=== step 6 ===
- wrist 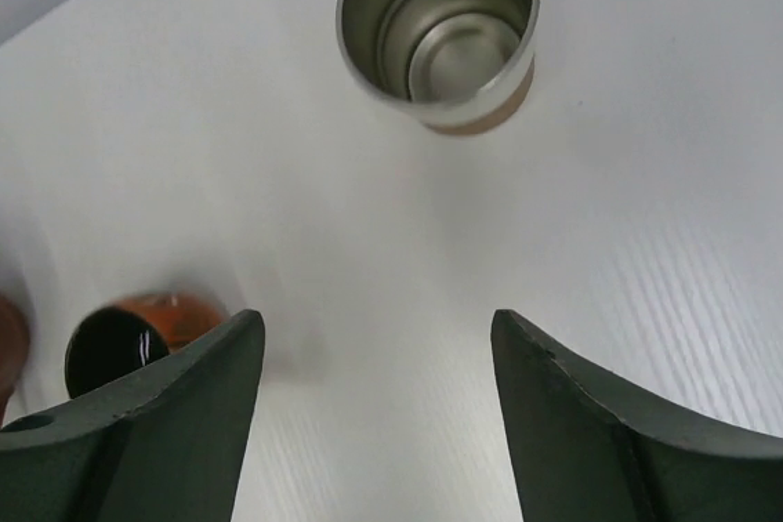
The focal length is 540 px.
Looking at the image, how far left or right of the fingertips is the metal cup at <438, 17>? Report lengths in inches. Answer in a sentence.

The side offset from the fingertips to the metal cup at <438, 17> works out to 1.1 inches right.

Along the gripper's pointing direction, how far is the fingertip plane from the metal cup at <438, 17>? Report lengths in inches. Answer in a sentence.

The remaining forward travel before the fingers are even with the metal cup at <438, 17> is 7.0 inches.

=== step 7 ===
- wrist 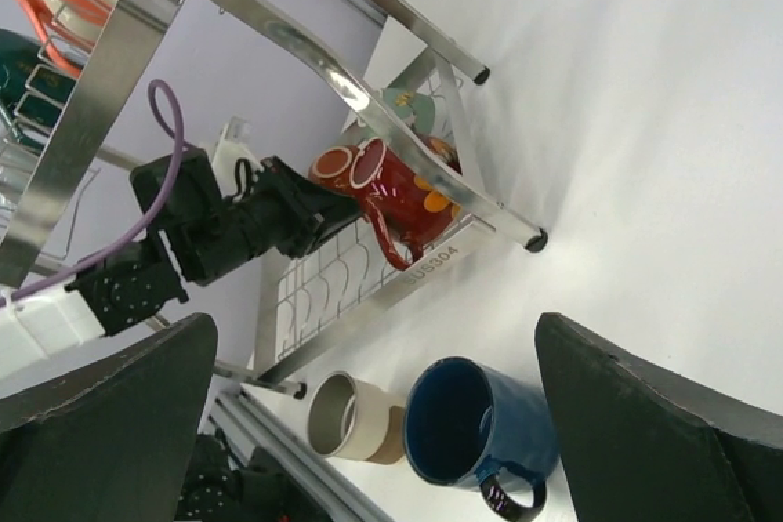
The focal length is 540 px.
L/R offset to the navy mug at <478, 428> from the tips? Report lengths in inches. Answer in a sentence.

Seen from the wrist camera, the navy mug at <478, 428> is offset from the fingertips by 3.1 inches right.

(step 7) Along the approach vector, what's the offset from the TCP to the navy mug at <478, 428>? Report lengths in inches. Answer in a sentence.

Along where the gripper points, the separation between its tips and the navy mug at <478, 428> is 3.6 inches.

